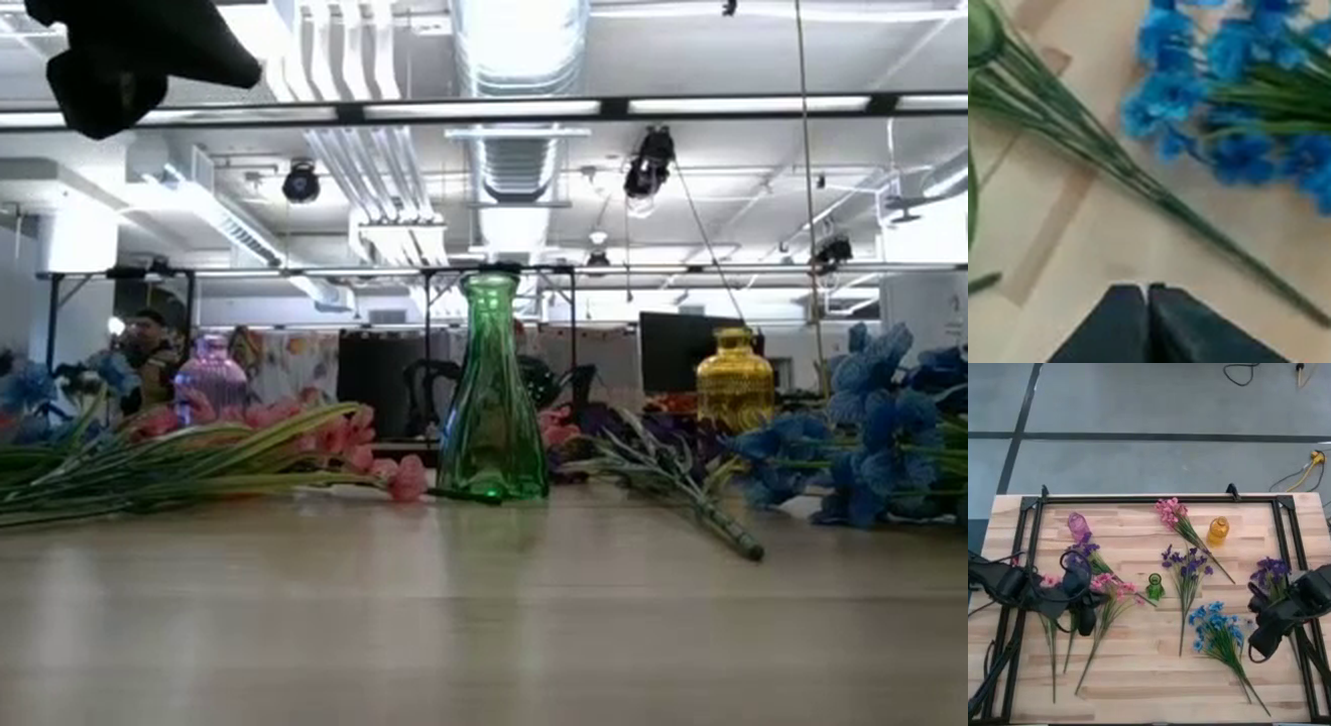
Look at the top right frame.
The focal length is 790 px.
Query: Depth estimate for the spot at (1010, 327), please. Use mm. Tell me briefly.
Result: The camera sees the spot at (1010, 327) at a depth of 330 mm.
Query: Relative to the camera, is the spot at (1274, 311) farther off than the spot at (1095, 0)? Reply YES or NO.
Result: NO.
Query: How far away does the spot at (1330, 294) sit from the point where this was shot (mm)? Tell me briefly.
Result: From where the picture was taken, the spot at (1330, 294) is about 409 mm away.
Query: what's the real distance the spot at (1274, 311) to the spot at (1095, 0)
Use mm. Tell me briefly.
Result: Straight-line distance, the spot at (1274, 311) to the spot at (1095, 0): 214 mm.
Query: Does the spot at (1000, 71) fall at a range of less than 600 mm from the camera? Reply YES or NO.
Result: YES.
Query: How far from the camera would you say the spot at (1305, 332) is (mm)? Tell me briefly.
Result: The spot at (1305, 332) appears at a camera distance of 388 mm.
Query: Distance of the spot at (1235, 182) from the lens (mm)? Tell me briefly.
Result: The spot at (1235, 182) sits 429 mm from the camera.
